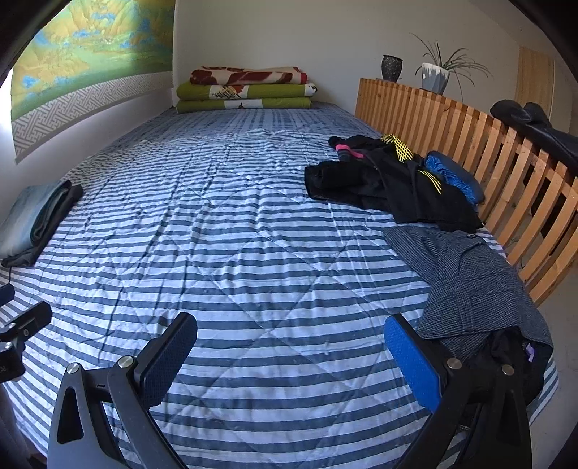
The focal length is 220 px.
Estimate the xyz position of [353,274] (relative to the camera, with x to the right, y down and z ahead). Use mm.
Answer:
(80, 31, 269)

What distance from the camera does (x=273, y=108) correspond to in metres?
1.142

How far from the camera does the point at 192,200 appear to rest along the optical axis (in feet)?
1.176

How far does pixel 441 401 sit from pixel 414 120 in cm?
92.6

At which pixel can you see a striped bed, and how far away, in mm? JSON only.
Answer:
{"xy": [234, 234], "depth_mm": 308}

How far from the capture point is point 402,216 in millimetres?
350

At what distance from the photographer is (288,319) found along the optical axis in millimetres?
221

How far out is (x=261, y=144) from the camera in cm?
57.6

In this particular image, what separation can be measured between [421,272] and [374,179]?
7.63 inches

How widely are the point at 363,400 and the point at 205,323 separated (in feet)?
0.570

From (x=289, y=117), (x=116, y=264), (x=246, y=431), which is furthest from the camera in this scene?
(x=289, y=117)

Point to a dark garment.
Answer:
[534, 122]

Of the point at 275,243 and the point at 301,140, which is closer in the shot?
the point at 275,243

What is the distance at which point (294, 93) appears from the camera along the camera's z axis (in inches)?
43.15

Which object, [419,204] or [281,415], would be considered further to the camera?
[419,204]

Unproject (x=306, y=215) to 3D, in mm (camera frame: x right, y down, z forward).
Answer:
(26, -54, 345)

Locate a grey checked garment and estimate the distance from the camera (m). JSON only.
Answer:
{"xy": [469, 281], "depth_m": 0.201}

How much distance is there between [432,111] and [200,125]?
3.132 feet

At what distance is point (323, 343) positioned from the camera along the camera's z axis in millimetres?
202

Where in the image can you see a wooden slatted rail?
[487,151]

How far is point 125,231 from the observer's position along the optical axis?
0.979ft
